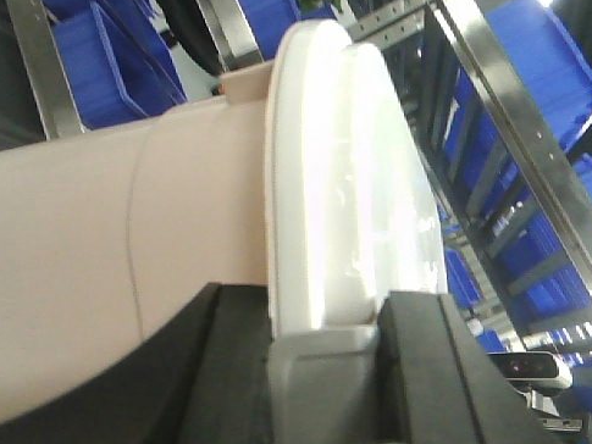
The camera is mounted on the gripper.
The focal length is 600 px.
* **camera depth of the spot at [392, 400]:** 8.7 centimeters
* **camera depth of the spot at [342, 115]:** 11.9 centimeters
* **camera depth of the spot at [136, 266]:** 13.1 centimeters
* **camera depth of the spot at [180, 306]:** 12.3 centimeters
